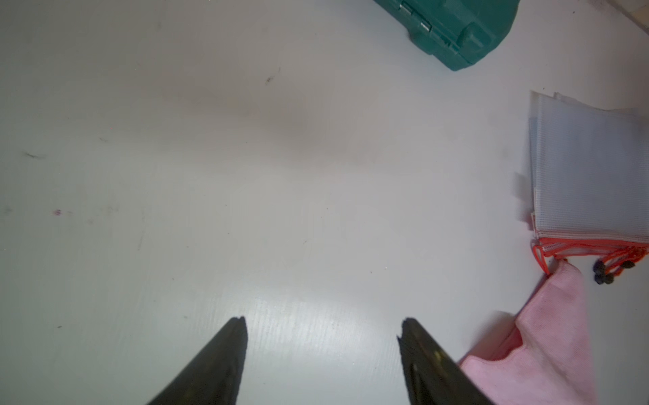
Seen from the camera, the green tool case seen at (456,28) lies at a depth of 208 mm.
Measured from the camera, the farther of pixel (361,319) and pixel (167,226) is pixel (361,319).
In this image, the depth of pixel (428,168) is roughly 256 mm.
In this photo, of pixel (273,314) and pixel (145,78), the more distant one is pixel (273,314).
Between pixel (438,85) and pixel (232,247), the nearer to the camera turns out to be pixel (232,247).
